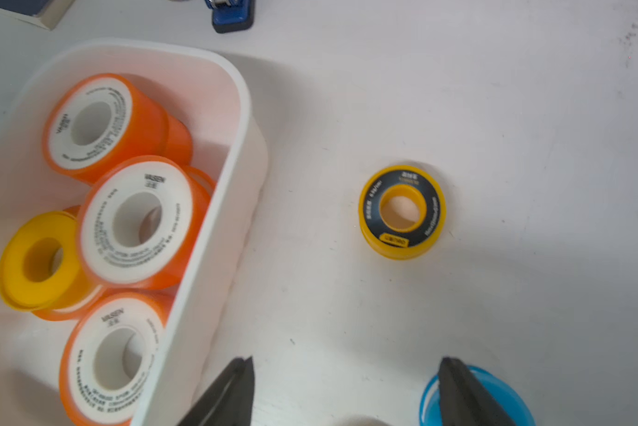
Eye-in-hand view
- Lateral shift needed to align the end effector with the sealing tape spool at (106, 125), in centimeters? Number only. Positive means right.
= -15.9
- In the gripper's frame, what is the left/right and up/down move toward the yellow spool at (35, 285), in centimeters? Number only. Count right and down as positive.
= -18.1, 3.8
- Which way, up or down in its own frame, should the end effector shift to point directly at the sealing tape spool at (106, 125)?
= up
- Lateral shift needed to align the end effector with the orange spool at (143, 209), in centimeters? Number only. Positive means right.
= -11.8
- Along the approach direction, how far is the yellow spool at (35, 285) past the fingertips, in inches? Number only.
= 3.1
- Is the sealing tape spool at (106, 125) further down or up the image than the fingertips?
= up
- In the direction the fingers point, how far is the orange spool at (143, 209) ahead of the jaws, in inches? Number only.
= 3.9
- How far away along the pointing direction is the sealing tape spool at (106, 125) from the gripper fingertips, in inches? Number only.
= 5.7
